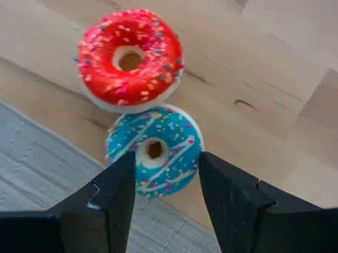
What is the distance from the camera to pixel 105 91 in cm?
9.4

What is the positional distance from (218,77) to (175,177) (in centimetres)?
5.7

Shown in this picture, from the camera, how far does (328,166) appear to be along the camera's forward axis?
0.130 m

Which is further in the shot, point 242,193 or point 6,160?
point 6,160

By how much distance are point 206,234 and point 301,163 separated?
0.066 meters

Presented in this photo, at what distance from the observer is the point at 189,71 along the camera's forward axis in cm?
12.3

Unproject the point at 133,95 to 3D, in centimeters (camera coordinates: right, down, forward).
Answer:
(-1.5, -1.3, 9.3)

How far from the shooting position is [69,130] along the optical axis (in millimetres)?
126

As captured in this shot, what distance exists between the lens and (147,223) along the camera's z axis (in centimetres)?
13.4

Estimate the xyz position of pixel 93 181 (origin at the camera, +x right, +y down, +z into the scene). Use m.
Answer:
(-0.025, 0.018, 0.072)

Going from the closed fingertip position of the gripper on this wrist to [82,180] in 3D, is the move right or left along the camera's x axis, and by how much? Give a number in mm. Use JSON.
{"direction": "left", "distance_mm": 52}

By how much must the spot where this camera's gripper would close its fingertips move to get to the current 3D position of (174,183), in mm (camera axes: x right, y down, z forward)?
(1, 9, 1)

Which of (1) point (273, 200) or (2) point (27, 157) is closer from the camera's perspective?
(1) point (273, 200)

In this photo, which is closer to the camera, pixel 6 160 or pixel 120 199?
pixel 120 199

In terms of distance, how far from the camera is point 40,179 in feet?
0.424

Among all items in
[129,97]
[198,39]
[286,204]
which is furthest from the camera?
[198,39]

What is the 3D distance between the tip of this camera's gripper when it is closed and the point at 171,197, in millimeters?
31

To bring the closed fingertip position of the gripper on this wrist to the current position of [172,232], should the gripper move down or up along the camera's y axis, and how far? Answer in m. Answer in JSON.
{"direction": "down", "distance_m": 0.043}

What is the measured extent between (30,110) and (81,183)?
5.1cm

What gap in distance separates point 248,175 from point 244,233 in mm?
20

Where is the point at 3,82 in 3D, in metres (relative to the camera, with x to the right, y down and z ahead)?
(-0.094, -0.025, 0.122)

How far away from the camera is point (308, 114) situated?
0.126 metres

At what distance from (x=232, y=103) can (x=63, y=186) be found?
107mm

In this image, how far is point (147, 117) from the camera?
0.107 m

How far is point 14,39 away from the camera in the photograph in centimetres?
11.9

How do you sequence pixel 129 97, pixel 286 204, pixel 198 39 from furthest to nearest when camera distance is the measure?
1. pixel 198 39
2. pixel 129 97
3. pixel 286 204

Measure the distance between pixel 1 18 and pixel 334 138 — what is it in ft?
0.627
